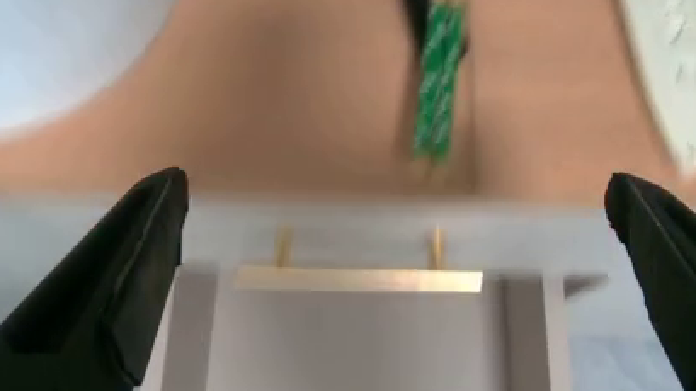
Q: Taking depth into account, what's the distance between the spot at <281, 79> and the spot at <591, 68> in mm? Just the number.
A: 131
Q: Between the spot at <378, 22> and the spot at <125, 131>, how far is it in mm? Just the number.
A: 116
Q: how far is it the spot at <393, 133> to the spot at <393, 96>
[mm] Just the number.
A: 17
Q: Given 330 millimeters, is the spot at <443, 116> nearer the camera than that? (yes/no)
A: Yes.
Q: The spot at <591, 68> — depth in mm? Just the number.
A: 235
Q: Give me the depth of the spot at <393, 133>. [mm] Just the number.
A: 226
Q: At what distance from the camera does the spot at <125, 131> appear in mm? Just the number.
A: 230
